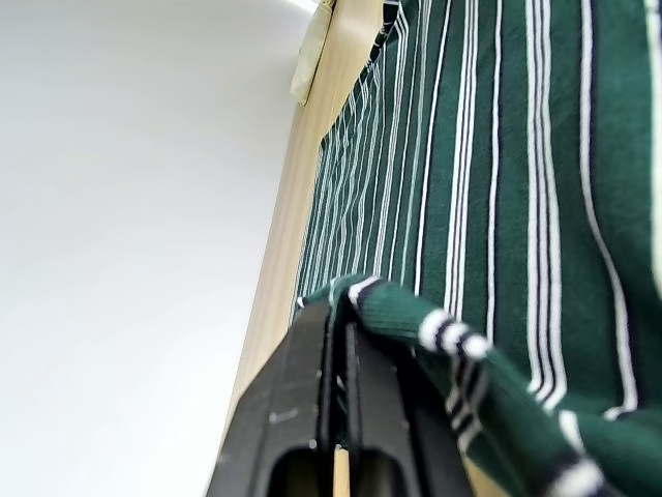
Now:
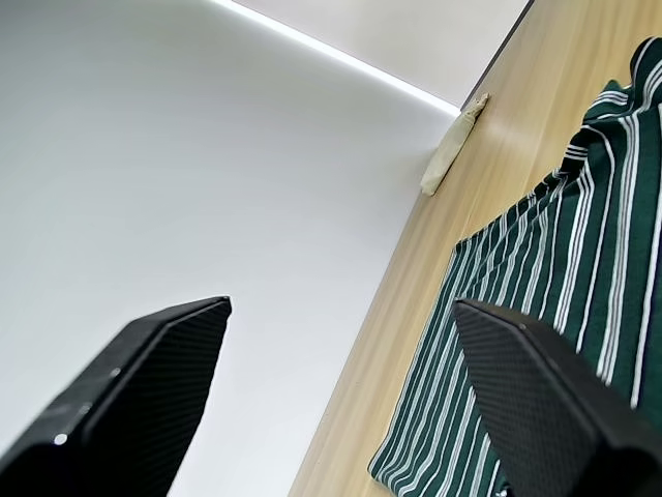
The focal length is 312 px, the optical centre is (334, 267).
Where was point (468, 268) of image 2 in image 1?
[331, 157]
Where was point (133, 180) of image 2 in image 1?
out of view
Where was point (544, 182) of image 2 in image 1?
[376, 44]
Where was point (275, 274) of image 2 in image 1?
[150, 217]
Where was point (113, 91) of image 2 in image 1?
out of view
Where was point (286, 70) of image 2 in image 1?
out of view
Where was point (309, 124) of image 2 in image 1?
[147, 31]
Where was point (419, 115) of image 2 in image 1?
[278, 15]
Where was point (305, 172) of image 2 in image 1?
[156, 91]
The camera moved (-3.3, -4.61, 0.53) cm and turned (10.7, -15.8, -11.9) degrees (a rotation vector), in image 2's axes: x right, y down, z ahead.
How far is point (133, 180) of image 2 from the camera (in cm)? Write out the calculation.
In image 1: out of view, so can't triangulate
Depth by eye ≈ 69.4 cm
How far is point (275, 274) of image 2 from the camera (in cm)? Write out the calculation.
In image 1: (150, 217)
Lens distortion: small
Corrected for the turn = (150, 217) rotated by (-10.7, 15.8, 11.9) degrees = (260, 254)
Shift in y = 254 − 274 = -20 px
Pixels from centre = 254 − 267 = -13 px
Depth = (focal length × move down − pixels from centre × move ahead) ÷ shift = (312 × (-4.61) − (-13) × 0.53) ÷ (-20) = (-1438.32 − (-6.89)) ÷ (-20) = -1431.43 ÷ (-20) = 71.6 cm
